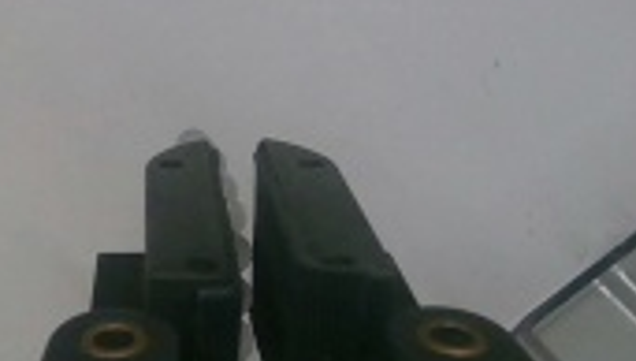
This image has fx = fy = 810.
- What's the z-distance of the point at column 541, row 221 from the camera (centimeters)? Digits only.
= 22.2
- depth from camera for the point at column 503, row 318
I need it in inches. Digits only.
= 8.2
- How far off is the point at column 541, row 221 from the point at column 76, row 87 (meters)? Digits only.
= 0.128
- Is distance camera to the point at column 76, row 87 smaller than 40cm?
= Yes
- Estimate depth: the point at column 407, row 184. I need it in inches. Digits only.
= 8.7
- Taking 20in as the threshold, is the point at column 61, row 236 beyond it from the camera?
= No
